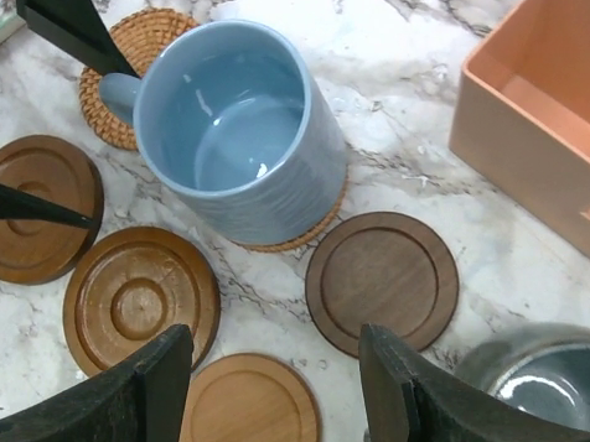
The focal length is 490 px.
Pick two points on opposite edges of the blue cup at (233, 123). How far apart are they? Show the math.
Real size ≈ 12.3 cm
Opposite edges: (175, 40), (308, 230)
Apparent size = √((308 − 175)² + (230 − 40)²) = 232 px
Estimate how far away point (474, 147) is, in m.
0.268
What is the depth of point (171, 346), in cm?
12.3
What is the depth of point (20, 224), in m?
0.349
